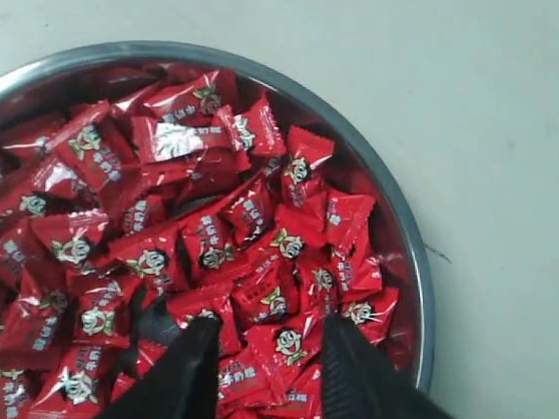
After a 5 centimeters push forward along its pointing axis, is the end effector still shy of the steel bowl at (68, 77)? Yes.
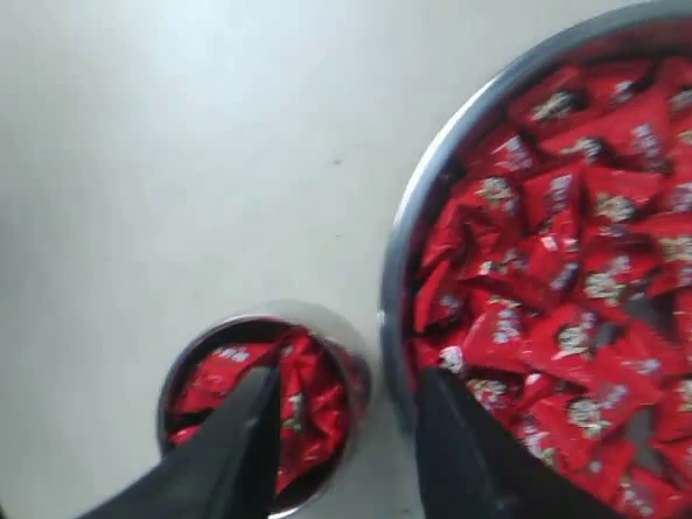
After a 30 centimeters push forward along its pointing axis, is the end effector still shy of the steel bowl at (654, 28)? No.
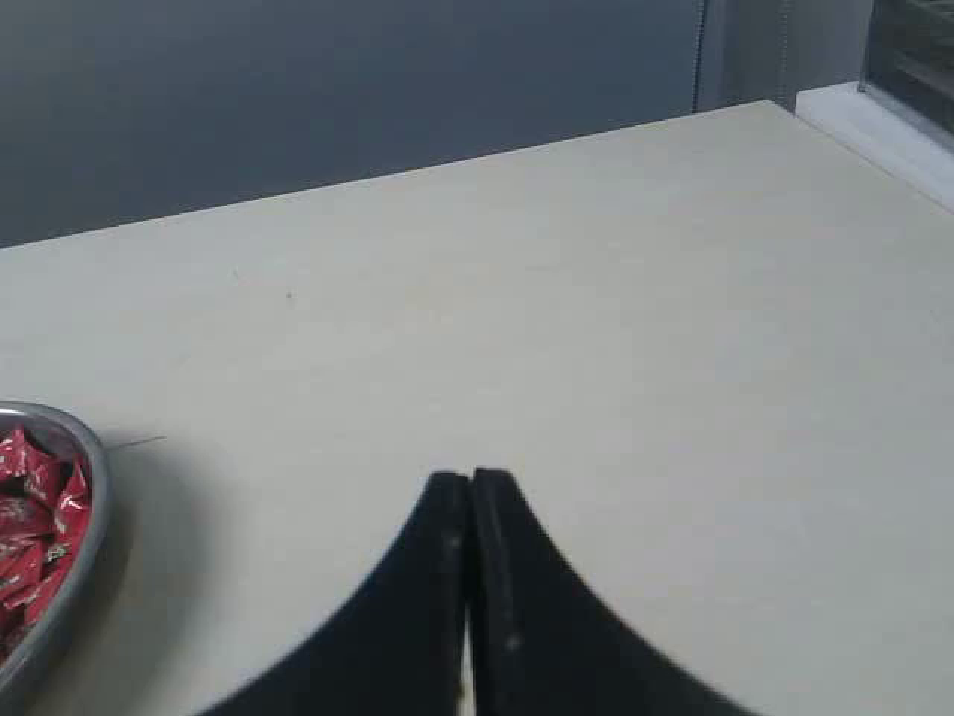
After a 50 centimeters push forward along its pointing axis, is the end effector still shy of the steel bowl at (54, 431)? No.
